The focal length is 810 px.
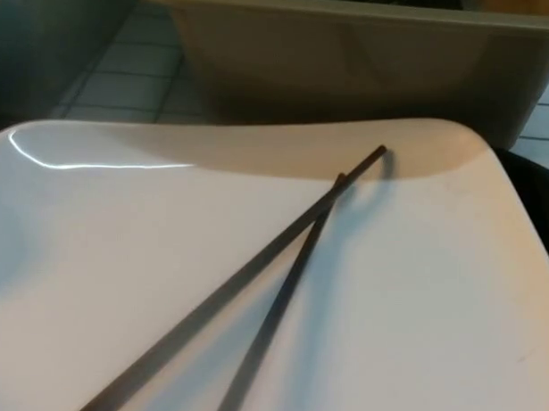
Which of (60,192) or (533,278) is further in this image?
(60,192)

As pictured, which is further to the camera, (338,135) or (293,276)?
(338,135)

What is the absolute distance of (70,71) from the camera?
460 mm

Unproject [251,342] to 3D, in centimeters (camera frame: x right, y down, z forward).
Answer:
(-0.8, 5.1, 30.5)

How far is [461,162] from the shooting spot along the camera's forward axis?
38.4 cm

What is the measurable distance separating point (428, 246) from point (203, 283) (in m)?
0.097

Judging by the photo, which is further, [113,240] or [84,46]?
[84,46]

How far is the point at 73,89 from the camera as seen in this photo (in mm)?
469

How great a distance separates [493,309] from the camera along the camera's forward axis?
0.316 m

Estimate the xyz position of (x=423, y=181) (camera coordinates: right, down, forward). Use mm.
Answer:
(71, -11, 382)

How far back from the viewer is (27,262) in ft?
1.117

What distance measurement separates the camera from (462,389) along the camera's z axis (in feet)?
0.938

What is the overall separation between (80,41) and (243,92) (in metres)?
0.105

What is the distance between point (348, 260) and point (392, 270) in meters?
0.019

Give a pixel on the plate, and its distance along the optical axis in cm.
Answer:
(428,312), 31.6 cm

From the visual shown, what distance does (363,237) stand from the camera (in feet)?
1.155

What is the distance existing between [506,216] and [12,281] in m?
0.207

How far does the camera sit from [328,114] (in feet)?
1.366
